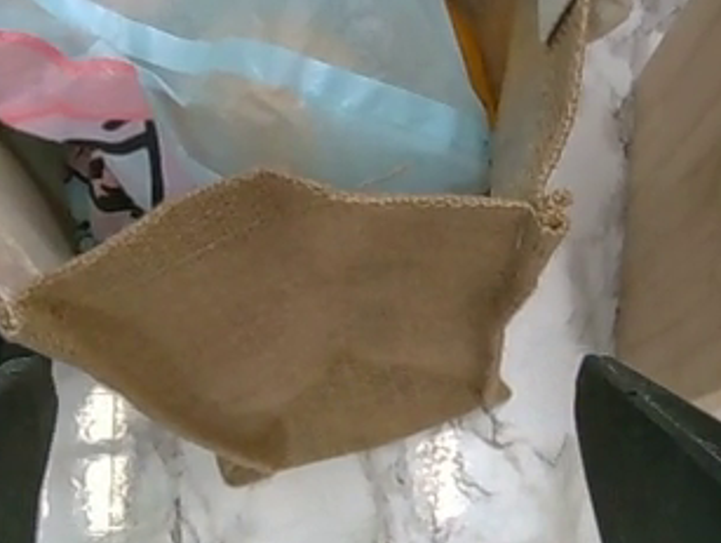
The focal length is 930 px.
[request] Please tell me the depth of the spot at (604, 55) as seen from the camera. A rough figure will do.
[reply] 52cm
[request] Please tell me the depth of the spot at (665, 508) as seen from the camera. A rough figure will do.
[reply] 11cm
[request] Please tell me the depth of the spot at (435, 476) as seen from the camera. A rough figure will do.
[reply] 45cm
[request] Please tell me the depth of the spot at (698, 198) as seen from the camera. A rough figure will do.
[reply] 39cm
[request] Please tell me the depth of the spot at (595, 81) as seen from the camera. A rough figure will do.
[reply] 52cm
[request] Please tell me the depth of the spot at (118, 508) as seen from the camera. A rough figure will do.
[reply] 44cm
